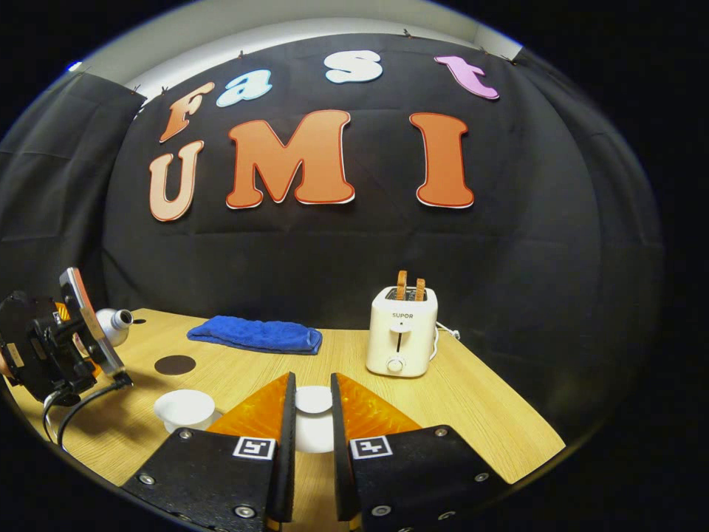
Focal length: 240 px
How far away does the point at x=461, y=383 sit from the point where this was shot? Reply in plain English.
About 363 mm.
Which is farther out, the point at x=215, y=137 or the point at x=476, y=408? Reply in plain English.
That's the point at x=215, y=137.
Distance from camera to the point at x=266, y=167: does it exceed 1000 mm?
Nope.
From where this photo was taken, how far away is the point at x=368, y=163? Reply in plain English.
Roughly 554 mm from the viewpoint.
